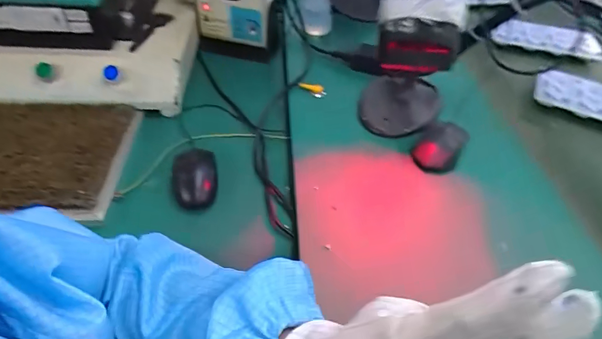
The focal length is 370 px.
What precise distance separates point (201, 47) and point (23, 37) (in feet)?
1.008

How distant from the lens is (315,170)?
1.596 ft

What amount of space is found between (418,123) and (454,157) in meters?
0.097

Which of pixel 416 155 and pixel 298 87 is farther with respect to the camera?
pixel 298 87

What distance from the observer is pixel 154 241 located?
28.9 cm

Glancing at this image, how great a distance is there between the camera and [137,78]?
0.607 m

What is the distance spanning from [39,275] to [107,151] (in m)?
0.352

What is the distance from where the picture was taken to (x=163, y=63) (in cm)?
61.5

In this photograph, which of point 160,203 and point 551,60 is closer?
point 160,203

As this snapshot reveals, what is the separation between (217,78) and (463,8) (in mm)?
458

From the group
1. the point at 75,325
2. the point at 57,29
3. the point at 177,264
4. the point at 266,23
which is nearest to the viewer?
the point at 75,325

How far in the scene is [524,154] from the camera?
52.5 centimetres

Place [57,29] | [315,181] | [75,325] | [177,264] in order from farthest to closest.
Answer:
[57,29] > [315,181] > [177,264] > [75,325]

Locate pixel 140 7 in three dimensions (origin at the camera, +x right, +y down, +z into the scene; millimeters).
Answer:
(-321, -323, 763)

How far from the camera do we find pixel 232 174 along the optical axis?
0.560m

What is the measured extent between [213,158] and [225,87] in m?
0.178

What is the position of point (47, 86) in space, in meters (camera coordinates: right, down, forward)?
(-0.397, -0.128, 0.592)

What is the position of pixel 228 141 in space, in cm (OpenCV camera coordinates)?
(-11.6, -4.4, 60.0)

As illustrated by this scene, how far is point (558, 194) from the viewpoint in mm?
489

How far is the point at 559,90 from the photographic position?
693mm

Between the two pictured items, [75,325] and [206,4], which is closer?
[75,325]

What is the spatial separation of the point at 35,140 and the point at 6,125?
78 millimetres

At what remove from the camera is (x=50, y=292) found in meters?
0.210
